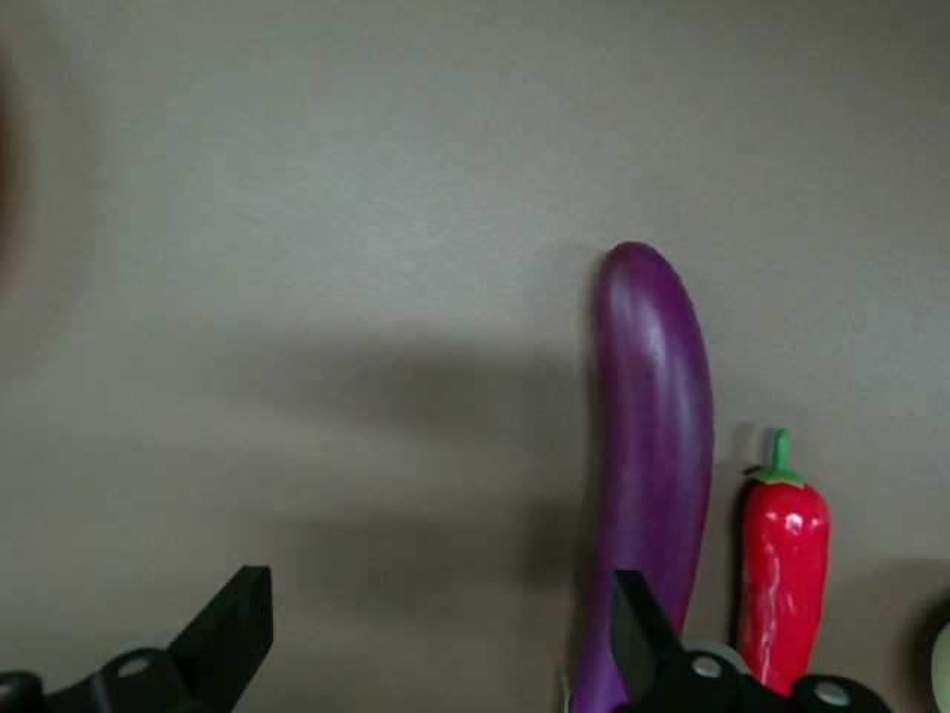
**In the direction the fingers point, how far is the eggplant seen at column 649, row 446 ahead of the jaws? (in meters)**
Roughly 0.044 m.

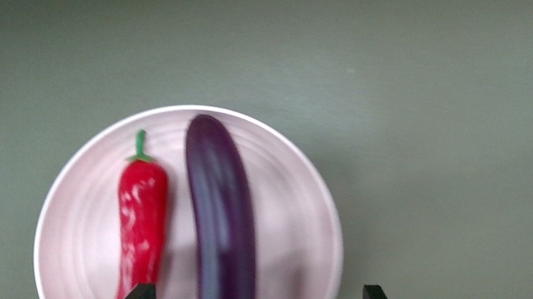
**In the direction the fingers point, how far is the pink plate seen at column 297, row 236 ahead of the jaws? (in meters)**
Roughly 0.090 m.

